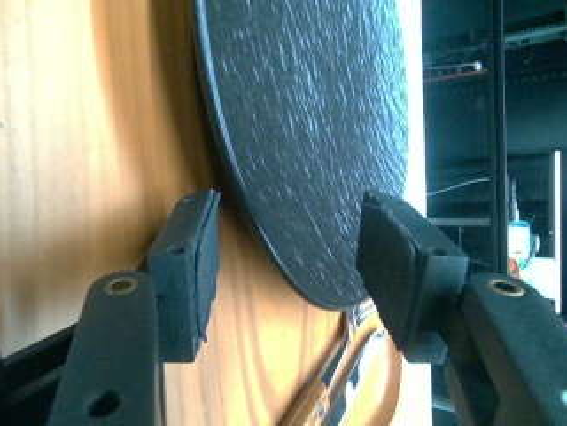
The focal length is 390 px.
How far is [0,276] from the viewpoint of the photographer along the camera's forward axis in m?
0.071

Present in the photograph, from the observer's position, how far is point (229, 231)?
0.134m

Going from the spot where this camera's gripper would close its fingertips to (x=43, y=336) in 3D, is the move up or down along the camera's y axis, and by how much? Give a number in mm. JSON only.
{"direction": "down", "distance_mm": 20}

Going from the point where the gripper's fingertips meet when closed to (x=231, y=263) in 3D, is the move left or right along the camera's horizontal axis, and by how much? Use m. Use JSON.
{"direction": "left", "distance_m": 0.020}

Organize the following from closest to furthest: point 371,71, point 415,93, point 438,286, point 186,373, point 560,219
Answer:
point 438,286
point 186,373
point 371,71
point 415,93
point 560,219

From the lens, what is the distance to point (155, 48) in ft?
0.347

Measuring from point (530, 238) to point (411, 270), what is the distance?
1.350 m

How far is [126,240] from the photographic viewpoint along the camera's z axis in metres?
0.097

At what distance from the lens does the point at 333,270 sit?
16.4cm

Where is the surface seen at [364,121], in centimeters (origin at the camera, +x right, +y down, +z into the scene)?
(4.5, -5.2, 22.2)

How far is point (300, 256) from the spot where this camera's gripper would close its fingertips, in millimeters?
28

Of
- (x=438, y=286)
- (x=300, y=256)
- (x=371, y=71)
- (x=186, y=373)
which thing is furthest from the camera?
(x=371, y=71)

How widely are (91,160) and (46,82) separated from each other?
19mm

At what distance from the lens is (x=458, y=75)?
1.734 m

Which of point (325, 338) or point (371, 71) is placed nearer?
point (325, 338)

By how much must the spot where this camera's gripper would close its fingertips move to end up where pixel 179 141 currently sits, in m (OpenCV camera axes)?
(-0.032, -0.028, 0.001)

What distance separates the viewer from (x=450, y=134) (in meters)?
1.684

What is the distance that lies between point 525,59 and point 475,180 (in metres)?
0.613

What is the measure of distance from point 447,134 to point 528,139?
0.321 meters

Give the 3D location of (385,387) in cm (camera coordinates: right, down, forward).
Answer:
(7.1, 12.3, 27.5)

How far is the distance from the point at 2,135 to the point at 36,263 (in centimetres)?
2.7

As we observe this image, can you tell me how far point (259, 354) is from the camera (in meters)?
0.148

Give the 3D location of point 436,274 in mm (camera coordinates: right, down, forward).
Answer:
(28, 11, 73)

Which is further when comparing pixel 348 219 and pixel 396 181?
pixel 396 181

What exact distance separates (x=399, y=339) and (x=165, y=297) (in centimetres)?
4.8

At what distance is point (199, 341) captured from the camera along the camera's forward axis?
0.078m

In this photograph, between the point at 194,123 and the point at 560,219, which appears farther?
the point at 560,219
